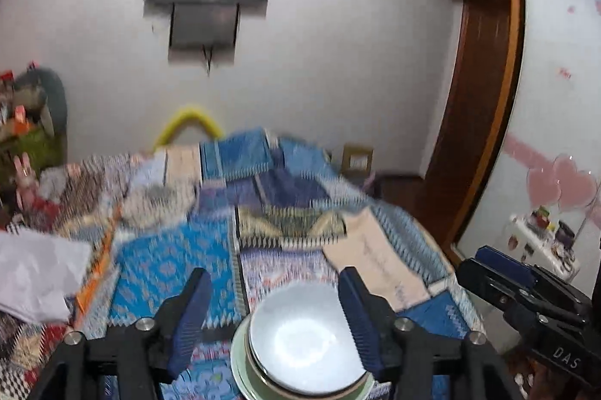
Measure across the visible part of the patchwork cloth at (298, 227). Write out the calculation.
True size ≈ 23.8 cm
Opposite edges: (237, 227), (345, 227)
Apparent size = 345 - 237 = 108 px
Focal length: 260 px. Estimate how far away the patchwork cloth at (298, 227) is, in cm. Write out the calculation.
Depth = focal length * true size / apparent size = 260 * 23.8 / 108 = 57.3 cm
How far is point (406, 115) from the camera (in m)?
1.993
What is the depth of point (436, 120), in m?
2.072
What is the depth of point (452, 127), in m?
1.886
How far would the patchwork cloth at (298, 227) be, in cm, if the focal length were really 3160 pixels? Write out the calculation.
Depth = focal length * true size / apparent size = 3160 * 23.8 / 108 = 696.4 cm
